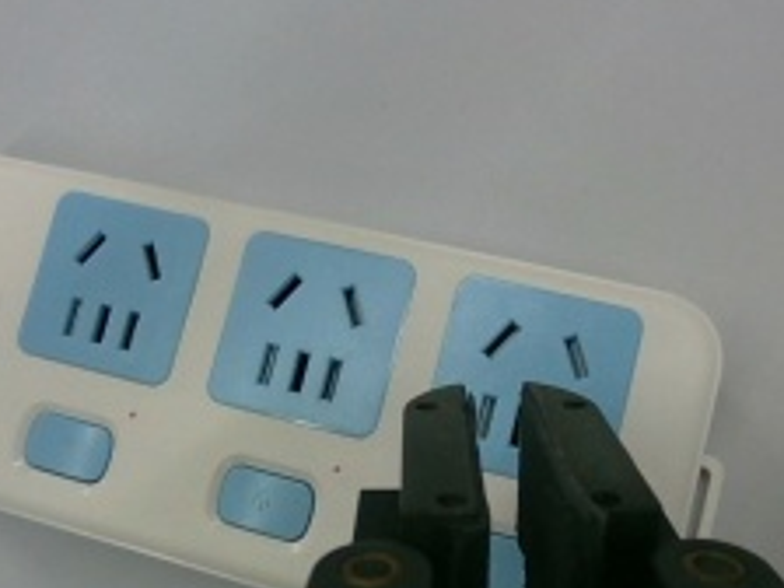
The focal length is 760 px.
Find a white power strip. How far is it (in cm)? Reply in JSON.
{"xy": [159, 351], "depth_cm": 14.8}
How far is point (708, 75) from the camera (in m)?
0.17
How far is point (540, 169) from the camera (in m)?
0.17
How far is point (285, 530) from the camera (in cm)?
14.1
